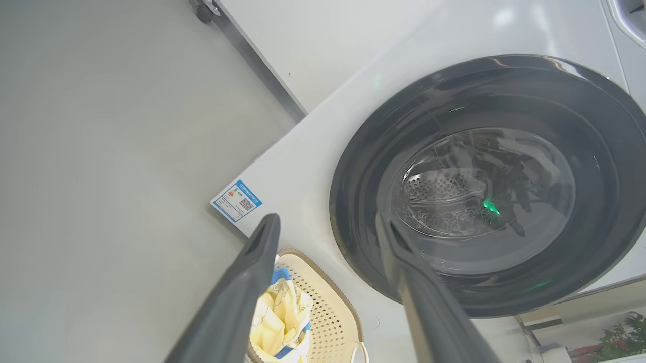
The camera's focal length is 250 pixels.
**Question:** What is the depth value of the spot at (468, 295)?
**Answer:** Approx. 17.8 inches.

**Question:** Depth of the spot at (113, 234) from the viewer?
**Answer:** Approx. 15.5 inches.

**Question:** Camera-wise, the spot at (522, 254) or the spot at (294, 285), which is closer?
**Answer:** The spot at (522, 254).

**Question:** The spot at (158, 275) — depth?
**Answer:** Approx. 16.3 inches.

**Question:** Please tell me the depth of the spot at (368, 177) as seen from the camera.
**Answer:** Approx. 15.0 inches.

